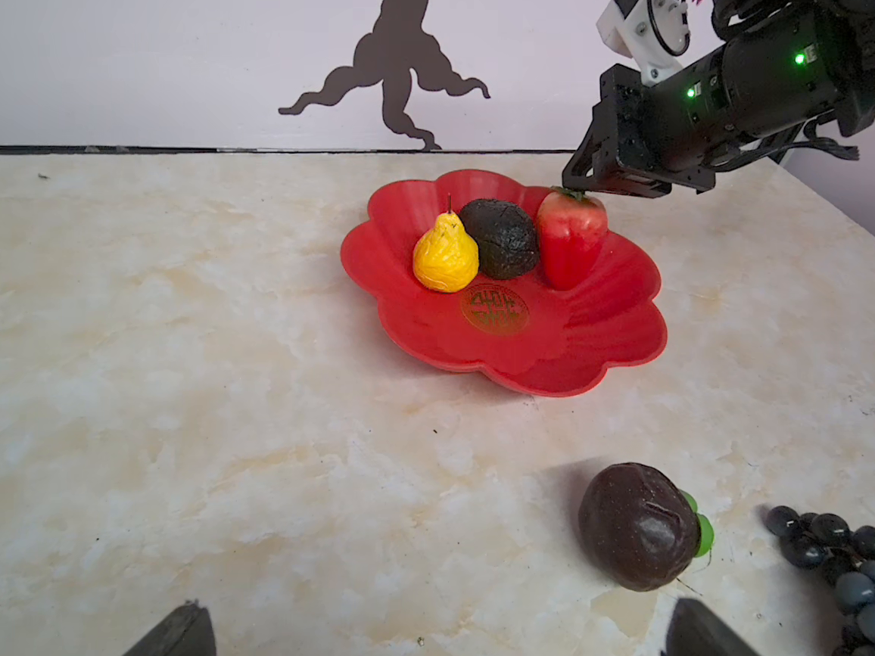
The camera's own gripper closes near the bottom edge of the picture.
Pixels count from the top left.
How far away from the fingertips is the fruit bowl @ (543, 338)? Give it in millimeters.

approx 337 millimeters

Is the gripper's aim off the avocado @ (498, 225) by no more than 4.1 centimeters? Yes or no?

No.

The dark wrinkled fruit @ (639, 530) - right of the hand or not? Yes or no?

Yes.

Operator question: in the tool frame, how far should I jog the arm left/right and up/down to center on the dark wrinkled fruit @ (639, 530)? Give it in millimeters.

You'd move 106 millimeters right and 107 millimeters down.

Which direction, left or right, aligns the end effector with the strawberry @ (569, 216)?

Pretty sure it's right.

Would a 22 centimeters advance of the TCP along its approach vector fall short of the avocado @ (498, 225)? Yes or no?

Yes.

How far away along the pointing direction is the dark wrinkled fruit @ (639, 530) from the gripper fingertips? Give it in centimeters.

13.0 centimeters ahead.

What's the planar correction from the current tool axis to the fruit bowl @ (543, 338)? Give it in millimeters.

Move 92 millimeters right and 93 millimeters down.

